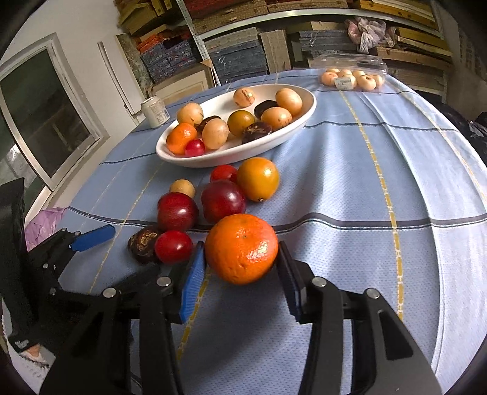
After an up-down flip of the picture, where would the small red tomato @ (x=173, y=247) sit relative to the yellow-orange round fruit @ (x=257, y=176): right or left?
left
Is the yellow-orange round fruit @ (x=257, y=176) the wrong answer to 'which is more to the right in this image, the yellow-orange round fruit @ (x=257, y=176) or the small red tomato @ (x=173, y=247)?'
no
